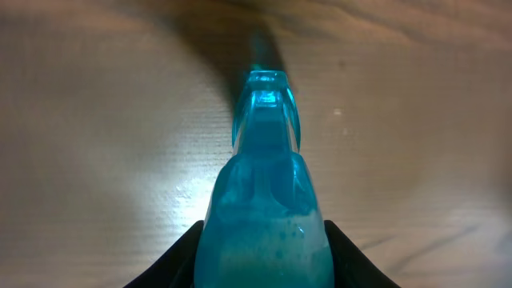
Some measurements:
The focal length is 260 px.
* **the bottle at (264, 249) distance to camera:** 63 mm
